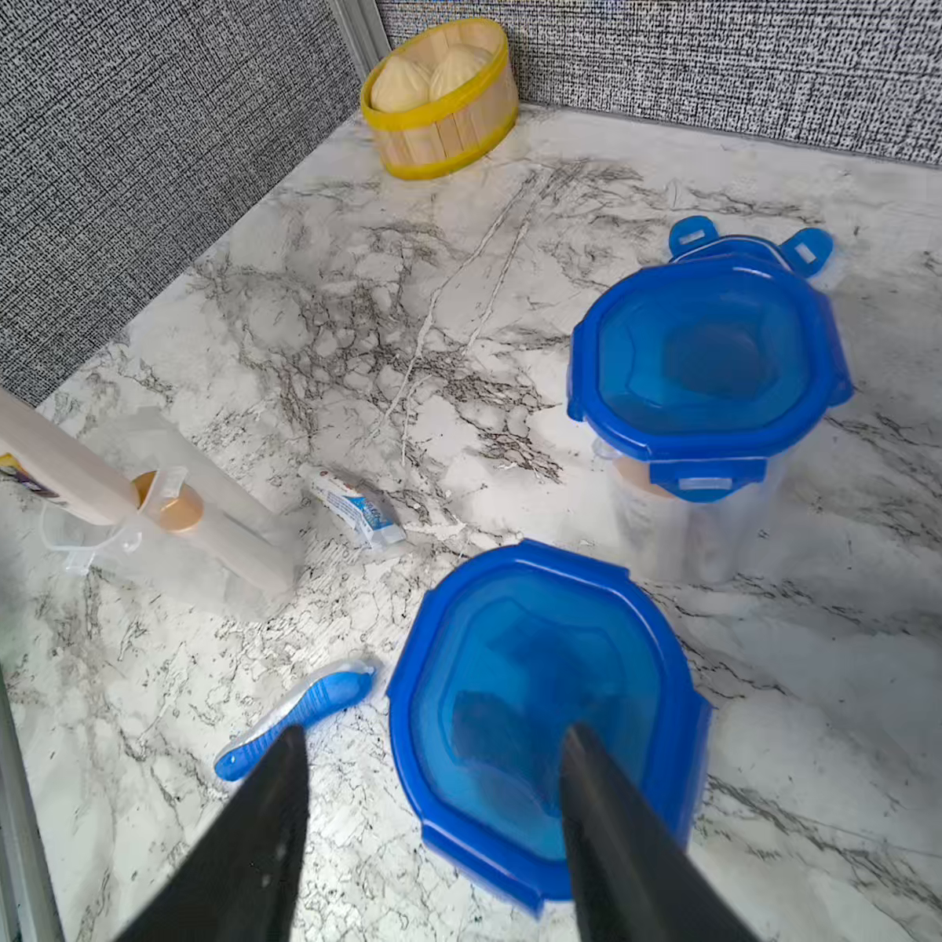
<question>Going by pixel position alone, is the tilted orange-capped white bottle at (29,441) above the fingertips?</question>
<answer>Yes.</answer>
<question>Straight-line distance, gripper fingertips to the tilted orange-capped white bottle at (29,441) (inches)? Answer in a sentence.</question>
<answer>The separation between the fingertips and the tilted orange-capped white bottle at (29,441) measures 8.6 inches.</answer>
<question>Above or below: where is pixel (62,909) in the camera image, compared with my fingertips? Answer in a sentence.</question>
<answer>In the camera image, pixel (62,909) is below the fingertips.</answer>
